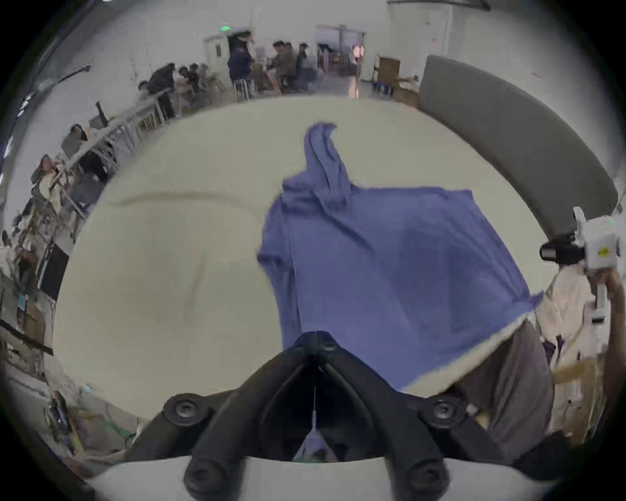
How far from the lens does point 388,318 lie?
0.857 feet

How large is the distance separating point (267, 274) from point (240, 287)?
0.048 m

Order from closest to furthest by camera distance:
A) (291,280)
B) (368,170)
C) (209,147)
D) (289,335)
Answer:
(289,335)
(291,280)
(368,170)
(209,147)

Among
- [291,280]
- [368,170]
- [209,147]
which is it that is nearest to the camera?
[291,280]

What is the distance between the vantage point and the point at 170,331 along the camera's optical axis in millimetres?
226

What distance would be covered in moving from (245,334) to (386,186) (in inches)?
17.23

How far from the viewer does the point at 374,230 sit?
1.143ft

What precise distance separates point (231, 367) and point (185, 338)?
9.2 centimetres

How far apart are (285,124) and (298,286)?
2.398ft

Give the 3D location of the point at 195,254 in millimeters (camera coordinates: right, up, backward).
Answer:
(-223, -7, -307)

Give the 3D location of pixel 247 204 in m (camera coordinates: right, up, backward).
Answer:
(-0.142, 0.101, -0.379)

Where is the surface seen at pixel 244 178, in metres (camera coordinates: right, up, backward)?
(-0.180, 0.188, -0.437)

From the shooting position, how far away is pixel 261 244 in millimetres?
320

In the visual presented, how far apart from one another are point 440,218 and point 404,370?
34.1cm

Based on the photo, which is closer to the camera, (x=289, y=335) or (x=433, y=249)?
(x=289, y=335)

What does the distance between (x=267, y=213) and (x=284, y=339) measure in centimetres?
24.0

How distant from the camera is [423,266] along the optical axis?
0.312m

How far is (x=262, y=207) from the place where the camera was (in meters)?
0.373

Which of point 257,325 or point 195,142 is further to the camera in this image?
point 195,142

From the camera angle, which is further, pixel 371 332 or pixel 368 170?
pixel 368 170

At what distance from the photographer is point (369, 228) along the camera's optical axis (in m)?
0.351

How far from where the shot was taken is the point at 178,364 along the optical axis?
0.647ft

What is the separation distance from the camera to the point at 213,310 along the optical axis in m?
0.250
